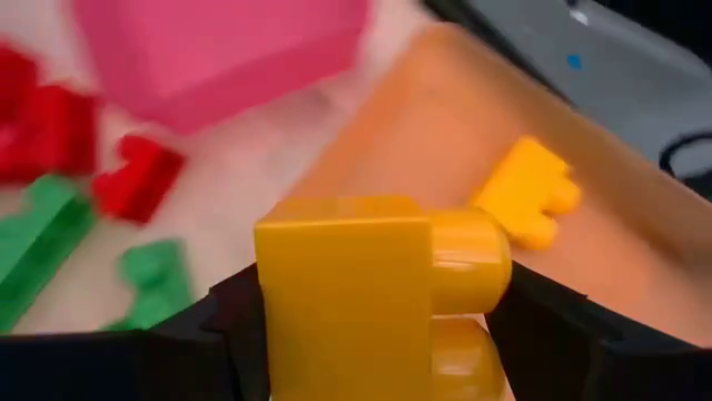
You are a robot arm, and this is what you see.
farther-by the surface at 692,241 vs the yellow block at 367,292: 15.2 centimeters
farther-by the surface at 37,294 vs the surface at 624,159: 4.5 centimeters
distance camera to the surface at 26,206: 24.7 centimeters
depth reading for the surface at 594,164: 23.9 centimeters
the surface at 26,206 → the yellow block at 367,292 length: 28.4 centimeters
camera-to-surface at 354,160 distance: 27.9 centimeters
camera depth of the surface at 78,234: 26.7 centimeters
